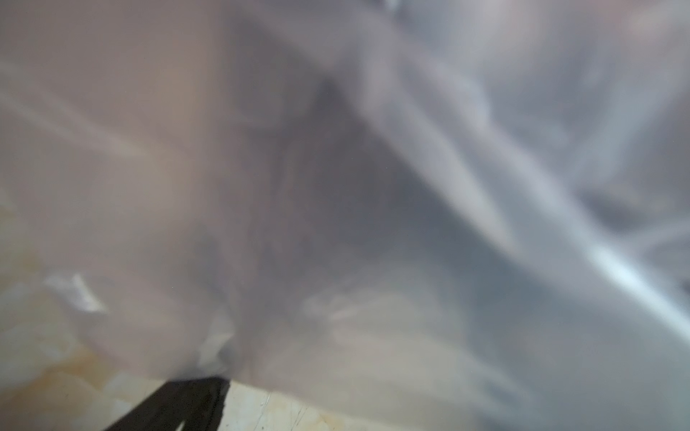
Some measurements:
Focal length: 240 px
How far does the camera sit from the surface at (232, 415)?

0.190 m.

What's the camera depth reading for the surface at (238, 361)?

0.123 m.

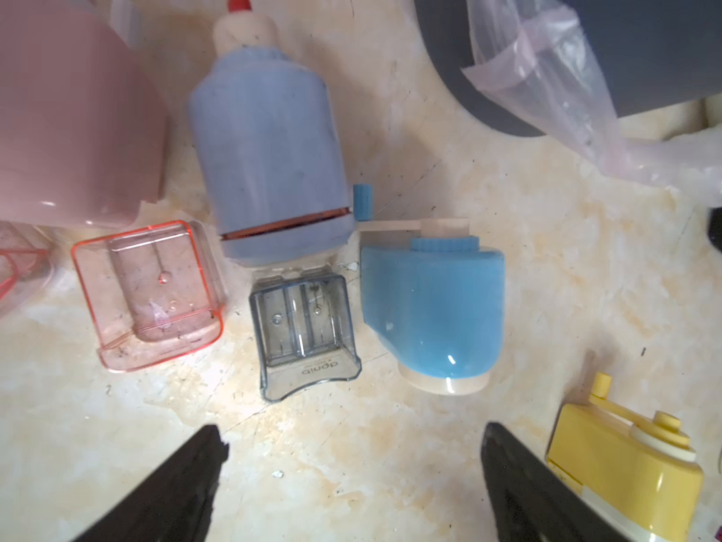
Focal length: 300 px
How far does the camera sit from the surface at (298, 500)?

0.217 m.

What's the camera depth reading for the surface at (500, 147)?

0.238 m.

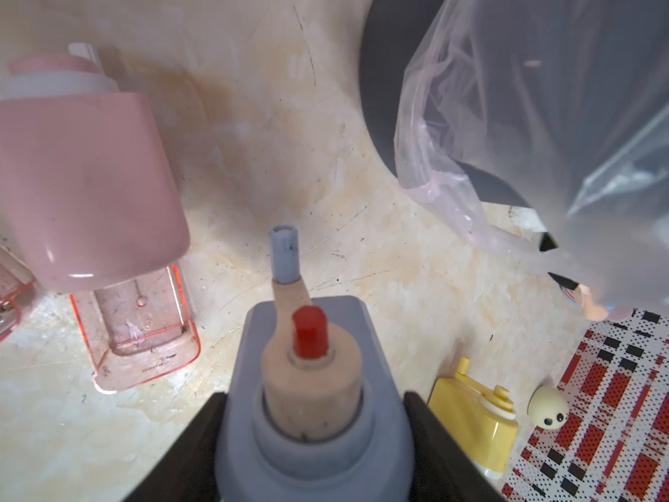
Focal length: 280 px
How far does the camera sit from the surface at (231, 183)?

0.191 m.

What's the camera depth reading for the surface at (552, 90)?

0.082 m.

